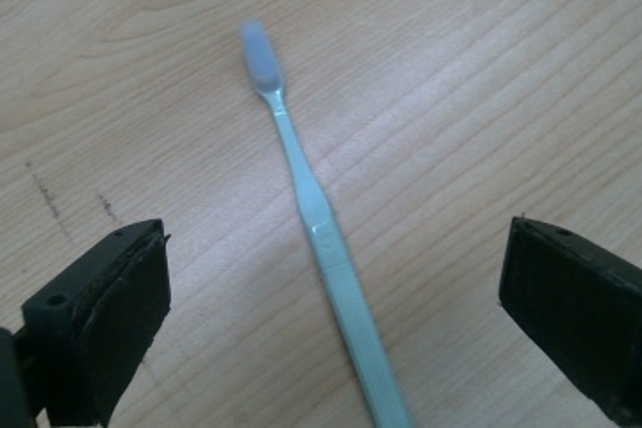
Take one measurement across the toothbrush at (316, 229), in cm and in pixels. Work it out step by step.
Actual span ~ 1.3 cm
Edges: (306, 233), (336, 222)
Apparent span = sqrt((336 - 306)**2 + (233 - 222)**2) = 32 px
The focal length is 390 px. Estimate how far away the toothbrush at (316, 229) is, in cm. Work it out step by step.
Distance from the camera = focal length * actual span / apparent span = 390 * 1.3 / 32 = 15.8 cm
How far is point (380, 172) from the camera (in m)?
0.154
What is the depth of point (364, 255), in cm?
15.1
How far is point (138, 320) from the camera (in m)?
0.078
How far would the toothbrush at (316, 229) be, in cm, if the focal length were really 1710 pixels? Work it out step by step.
Distance from the camera = focal length * actual span / apparent span = 1710 * 1.3 / 32 = 69.5 cm
